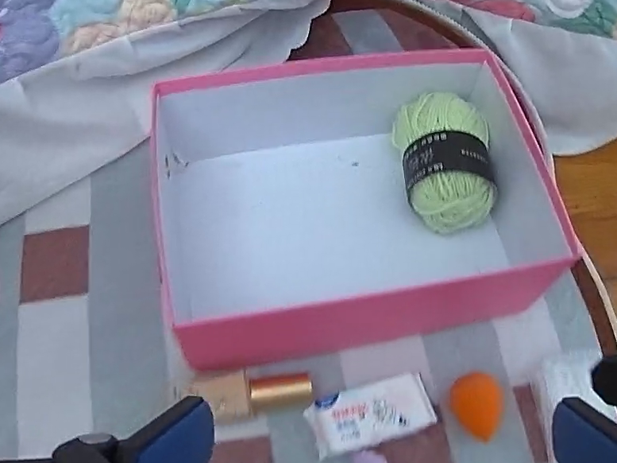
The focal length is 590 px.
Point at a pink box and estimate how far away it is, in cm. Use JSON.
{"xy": [372, 309], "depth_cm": 39.4}
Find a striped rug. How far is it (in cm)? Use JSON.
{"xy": [55, 285], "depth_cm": 45.3}
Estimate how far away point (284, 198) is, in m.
0.515
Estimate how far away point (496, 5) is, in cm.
46.2
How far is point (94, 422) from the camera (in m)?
0.407
